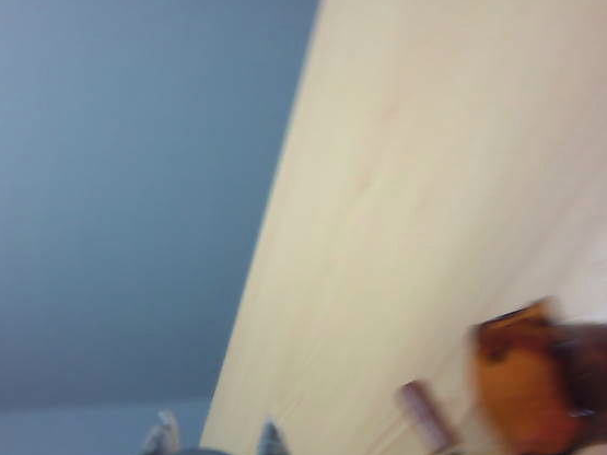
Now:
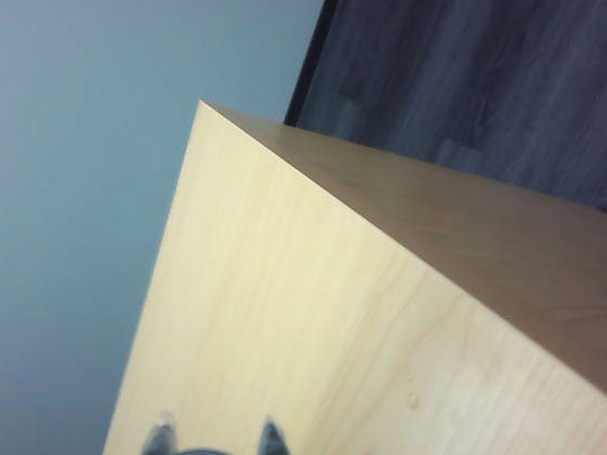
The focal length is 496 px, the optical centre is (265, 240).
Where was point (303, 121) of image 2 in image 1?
out of view
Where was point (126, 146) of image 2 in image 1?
out of view
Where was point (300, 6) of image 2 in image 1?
out of view
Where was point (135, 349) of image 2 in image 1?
[307, 76]
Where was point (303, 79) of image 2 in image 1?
out of view
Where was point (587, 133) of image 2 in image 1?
out of view
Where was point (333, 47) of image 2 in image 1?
out of view
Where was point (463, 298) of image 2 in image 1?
out of view
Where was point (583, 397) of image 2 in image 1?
out of view
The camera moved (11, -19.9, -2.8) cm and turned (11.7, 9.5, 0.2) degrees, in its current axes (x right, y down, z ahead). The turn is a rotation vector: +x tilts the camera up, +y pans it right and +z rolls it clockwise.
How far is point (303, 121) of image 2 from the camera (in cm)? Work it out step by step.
In image 1: out of view, so can't triangulate
Depth by eye: about 175.3 cm
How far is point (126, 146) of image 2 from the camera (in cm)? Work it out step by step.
In image 1: out of view, so can't triangulate
Depth by eye: about 146.5 cm
